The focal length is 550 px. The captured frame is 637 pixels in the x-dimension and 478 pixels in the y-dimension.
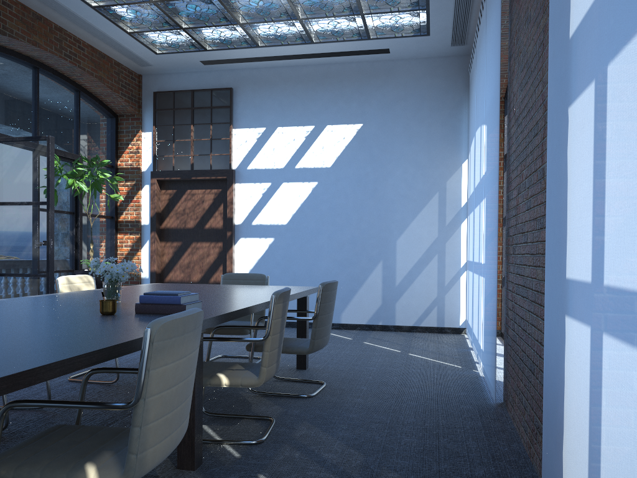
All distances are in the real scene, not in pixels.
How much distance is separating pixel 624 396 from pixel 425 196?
269 inches

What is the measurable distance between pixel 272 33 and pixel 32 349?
246 inches

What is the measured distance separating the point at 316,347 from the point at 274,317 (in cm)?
120

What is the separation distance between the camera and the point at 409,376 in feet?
16.9

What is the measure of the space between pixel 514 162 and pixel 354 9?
3.56 metres

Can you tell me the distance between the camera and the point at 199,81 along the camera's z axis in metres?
8.73

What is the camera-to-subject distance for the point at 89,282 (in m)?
5.27

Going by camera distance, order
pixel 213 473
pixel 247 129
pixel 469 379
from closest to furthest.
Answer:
pixel 213 473, pixel 469 379, pixel 247 129

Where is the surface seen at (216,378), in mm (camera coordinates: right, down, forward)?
(-612, 708, 3316)

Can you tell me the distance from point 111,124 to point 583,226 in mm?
8547

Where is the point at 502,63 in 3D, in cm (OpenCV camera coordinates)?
(230, -246, 689)

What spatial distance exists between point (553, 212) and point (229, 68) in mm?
7321

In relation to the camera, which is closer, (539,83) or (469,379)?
(539,83)

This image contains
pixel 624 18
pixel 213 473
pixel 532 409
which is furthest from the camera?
pixel 532 409

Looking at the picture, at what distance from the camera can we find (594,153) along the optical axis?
166 cm

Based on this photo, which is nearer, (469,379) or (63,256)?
(469,379)

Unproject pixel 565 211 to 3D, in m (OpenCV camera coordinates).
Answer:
(0.90, -0.18, 2.02)

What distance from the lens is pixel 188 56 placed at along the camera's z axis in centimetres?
804

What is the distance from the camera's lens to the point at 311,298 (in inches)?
331

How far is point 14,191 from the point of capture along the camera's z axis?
643 centimetres

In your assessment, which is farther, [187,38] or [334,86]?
[334,86]

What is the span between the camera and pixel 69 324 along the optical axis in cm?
254

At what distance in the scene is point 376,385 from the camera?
4.81 metres
